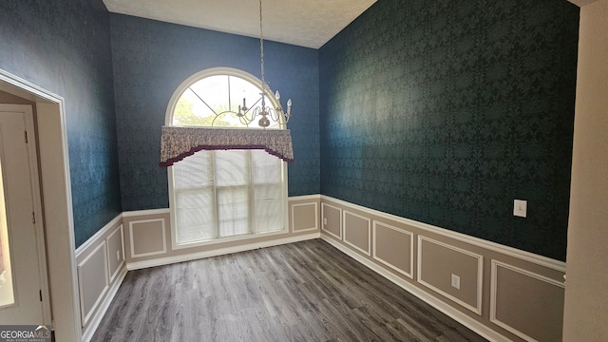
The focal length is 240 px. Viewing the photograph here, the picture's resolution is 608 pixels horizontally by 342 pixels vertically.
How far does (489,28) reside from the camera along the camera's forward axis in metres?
2.00

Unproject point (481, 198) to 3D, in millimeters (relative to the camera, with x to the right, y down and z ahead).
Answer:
(1549, 237, 2131)

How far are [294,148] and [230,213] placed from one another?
5.22 ft

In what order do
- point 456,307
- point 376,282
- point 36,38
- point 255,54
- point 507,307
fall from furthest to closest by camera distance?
point 255,54 → point 376,282 → point 456,307 → point 507,307 → point 36,38

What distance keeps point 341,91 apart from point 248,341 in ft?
11.6

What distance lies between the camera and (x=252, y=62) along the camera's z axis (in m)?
4.06

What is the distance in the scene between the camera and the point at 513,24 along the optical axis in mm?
1852

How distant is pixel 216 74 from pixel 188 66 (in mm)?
400

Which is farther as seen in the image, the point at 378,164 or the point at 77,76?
the point at 378,164

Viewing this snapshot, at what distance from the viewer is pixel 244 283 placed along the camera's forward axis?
308cm

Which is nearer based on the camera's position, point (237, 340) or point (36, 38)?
point (36, 38)

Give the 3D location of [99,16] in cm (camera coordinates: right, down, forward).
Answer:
(-242, -183, 288)

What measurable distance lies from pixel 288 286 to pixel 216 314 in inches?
34.5

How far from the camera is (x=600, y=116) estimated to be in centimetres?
107

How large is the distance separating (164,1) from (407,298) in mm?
4594

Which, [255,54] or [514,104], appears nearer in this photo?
[514,104]

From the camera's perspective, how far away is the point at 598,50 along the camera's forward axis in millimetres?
1075

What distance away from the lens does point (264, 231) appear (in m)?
4.36

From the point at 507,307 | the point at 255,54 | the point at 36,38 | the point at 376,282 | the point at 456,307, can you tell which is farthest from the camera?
the point at 255,54

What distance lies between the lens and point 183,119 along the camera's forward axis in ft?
12.4

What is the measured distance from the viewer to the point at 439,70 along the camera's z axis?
7.95 feet

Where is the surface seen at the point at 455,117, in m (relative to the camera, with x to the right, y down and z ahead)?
(1.42, -0.50, 2.29)

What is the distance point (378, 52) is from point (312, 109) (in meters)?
1.65
